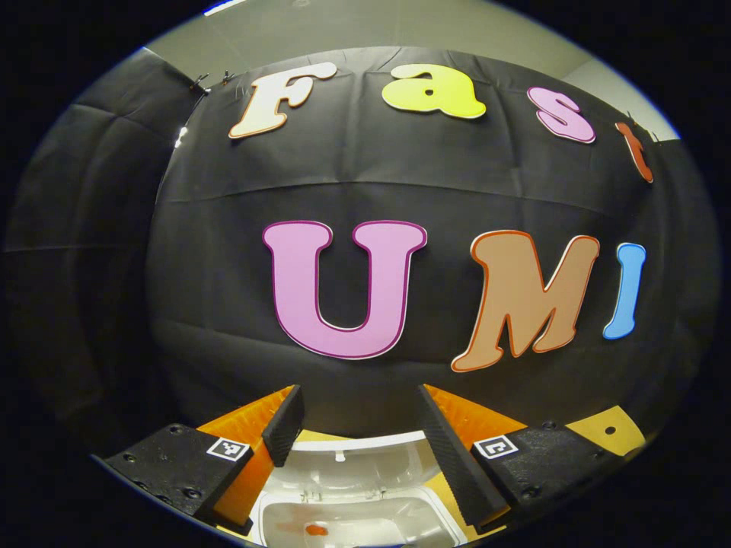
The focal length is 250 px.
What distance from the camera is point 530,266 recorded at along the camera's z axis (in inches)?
13.42

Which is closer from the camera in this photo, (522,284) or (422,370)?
(522,284)

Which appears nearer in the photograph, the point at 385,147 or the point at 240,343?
the point at 385,147

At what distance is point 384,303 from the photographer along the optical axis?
0.418 meters

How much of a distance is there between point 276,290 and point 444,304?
323 mm

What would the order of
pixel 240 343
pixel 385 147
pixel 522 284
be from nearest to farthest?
1. pixel 522 284
2. pixel 385 147
3. pixel 240 343

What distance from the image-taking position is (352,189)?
1.337ft

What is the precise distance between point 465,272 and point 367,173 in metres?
0.264

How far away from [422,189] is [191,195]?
1.838 feet

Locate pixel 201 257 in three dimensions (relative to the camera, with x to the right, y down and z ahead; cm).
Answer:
(-39.2, -4.6, 47.9)

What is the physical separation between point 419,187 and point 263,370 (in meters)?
0.541

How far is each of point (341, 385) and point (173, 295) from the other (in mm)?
503

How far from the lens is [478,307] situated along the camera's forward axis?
0.389 meters

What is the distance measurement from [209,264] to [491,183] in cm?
62.7

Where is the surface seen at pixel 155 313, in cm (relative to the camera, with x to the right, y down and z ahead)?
(-60.4, 12.9, 48.9)

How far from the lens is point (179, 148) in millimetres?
479

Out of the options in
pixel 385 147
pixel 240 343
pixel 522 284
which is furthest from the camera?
pixel 240 343

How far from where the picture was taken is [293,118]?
1.405 feet

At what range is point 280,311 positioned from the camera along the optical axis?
46.1 centimetres

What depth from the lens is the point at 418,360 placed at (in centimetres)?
42.5

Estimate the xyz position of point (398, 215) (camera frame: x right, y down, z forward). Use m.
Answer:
(0.057, -0.113, 0.397)

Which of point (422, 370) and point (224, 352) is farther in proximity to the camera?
point (224, 352)

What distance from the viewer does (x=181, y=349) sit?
49.3 cm
